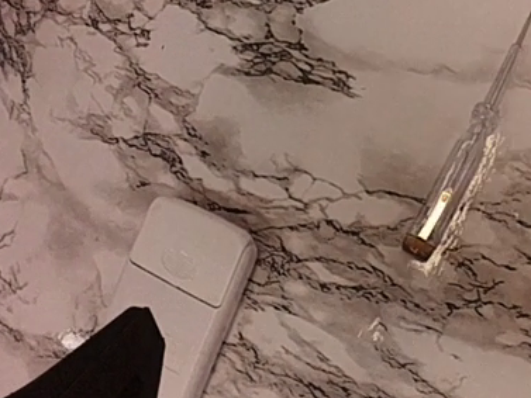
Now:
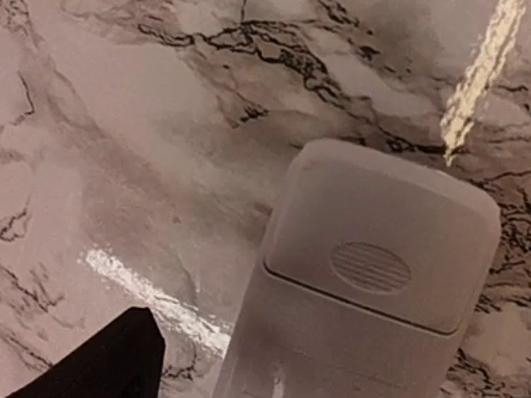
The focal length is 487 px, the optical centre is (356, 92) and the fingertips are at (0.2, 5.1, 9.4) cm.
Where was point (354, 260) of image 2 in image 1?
[171, 259]
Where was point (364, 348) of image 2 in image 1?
[173, 311]
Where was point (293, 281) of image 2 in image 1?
[142, 269]
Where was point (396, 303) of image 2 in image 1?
[190, 285]
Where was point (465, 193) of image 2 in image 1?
[234, 230]
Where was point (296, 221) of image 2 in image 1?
[147, 236]
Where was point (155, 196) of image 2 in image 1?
[88, 225]
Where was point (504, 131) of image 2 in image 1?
[272, 202]
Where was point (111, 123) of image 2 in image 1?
[70, 182]
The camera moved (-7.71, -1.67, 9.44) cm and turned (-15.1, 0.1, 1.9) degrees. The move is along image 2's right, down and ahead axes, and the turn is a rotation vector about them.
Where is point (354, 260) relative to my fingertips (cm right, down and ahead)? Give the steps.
In image 1: (171, 259)
Lens distortion: too large to triangulate
Estimated depth ≈ 10.8 cm
Right of the camera ≈ -0.1 cm
Down from the camera ≈ 3.9 cm
From the fingertips = (right, down, depth) - fingertips = (-0.1, 3.9, 10.8) - (0.2, 5.1, 9.4) = (-0.3, -1.2, 1.4) cm
Would closing now pinch that exact spot? no
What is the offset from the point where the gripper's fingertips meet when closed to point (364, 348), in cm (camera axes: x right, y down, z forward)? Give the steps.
In image 1: (173, 311)
Lens distortion: too large to triangulate
Estimated depth ≈ 10.4 cm
Right of the camera ≈ 0.2 cm
Down from the camera ≈ 6.0 cm
From the fingertips = (right, down, depth) - fingertips = (0.2, 6.0, 10.4) - (0.2, 5.1, 9.4) = (0.0, 0.9, 1.0) cm
Would closing now pinch that exact spot? maybe
